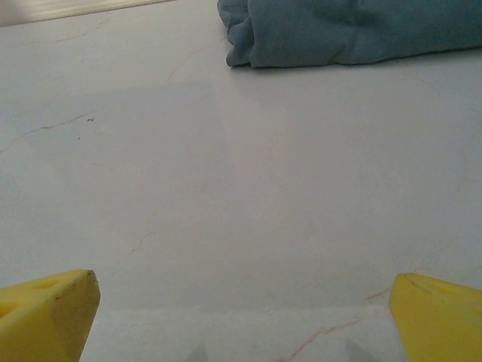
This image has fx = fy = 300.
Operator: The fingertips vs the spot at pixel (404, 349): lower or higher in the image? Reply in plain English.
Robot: In the image, the fingertips appear higher than the spot at pixel (404, 349).
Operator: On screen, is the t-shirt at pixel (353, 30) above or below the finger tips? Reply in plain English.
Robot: In the 2D image, the t-shirt at pixel (353, 30) is above the finger tips.
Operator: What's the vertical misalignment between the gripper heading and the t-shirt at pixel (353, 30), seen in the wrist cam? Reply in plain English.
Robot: Target offset 74mm up.
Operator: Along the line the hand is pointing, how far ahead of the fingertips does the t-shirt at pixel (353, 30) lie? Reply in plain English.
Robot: About 196mm, forward only.
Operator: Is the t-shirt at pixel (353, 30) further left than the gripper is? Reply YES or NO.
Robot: NO
